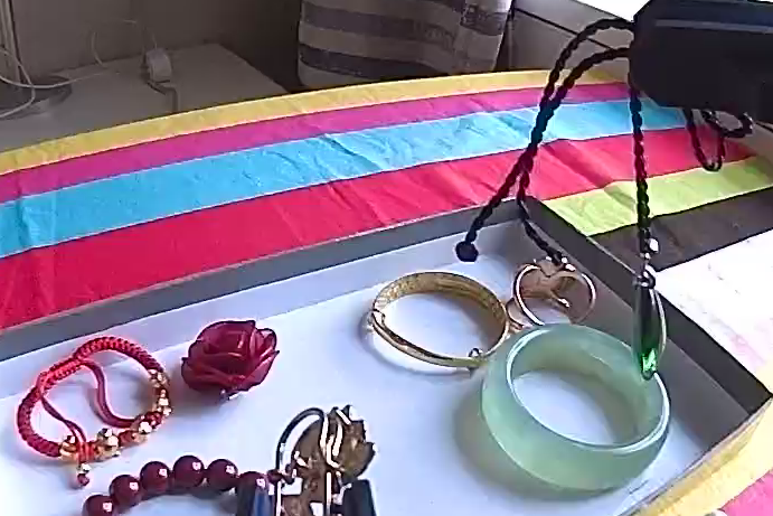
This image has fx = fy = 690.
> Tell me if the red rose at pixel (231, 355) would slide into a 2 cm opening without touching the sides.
Nope
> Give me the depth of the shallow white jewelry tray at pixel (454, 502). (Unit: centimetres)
Maybe 23.5 cm.
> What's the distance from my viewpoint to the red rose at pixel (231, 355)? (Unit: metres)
Approximately 0.259 m.
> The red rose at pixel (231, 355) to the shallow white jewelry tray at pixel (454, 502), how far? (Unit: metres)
They're about 0.098 m apart.
